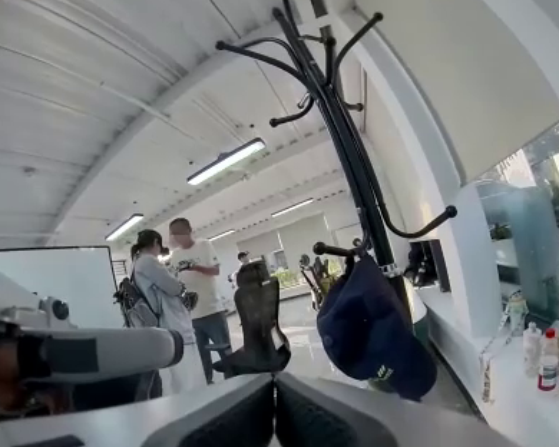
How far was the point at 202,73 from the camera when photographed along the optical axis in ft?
5.706

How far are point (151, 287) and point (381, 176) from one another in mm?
2814

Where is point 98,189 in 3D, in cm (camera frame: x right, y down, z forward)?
(-269.9, -62.7, 273.9)

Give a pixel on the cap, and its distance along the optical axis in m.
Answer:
(376, 323), 0.291 m

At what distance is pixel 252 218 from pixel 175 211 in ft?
5.214

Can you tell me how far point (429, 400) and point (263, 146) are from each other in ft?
9.713

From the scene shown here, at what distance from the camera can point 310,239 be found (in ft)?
13.040

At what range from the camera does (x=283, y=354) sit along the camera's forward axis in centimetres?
142.0

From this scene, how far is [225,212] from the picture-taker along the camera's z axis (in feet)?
15.510

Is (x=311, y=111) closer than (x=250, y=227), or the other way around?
(x=311, y=111)

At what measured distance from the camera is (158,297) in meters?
1.058

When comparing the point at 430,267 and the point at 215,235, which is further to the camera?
the point at 215,235

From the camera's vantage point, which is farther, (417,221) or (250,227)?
(250,227)

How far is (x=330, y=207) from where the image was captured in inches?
157.78

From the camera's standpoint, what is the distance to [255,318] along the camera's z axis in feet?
4.598

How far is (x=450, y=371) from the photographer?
3.443 ft

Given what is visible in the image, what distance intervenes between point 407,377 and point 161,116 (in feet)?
8.061

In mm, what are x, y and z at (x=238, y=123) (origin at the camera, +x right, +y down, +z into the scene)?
(-513, -1298, 2752)
